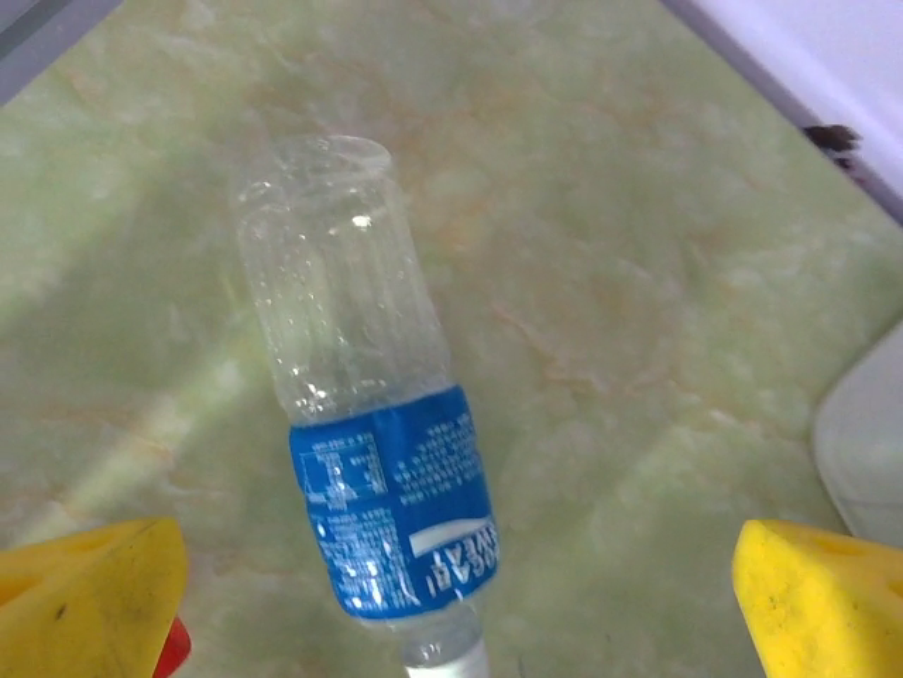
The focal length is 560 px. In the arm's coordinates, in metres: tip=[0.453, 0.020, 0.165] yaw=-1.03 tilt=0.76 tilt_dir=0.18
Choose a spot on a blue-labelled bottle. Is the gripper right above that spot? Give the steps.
Blue-labelled bottle: pixel (374, 468)
Going straight down, the gripper lands at: (369, 480)
Offset right in the image ≈ 0.001 m
Offset up in the image ≈ 0.004 m
Image right, in the arm's axes = (cos(yaw), sin(yaw)) = (cos(-1.03), sin(-1.03)) = (0.515, -0.857)
Image up, in the arm's axes = (-sin(yaw), cos(yaw)) = (0.857, 0.515)
Move = offset right × image right + offset up × image up = 0.001 × (0.515, -0.857) + 0.004 × (0.857, 0.515) = (0.004, 0.001) m
Goal = tip + move = (0.453, 0.020) + (0.004, 0.001) = (0.457, 0.021) m
Length of the move = √(0.004² + 0.001²) = 0.004 m
Lined up (within 0.02 m)? 0.004 < 0.02, so yes
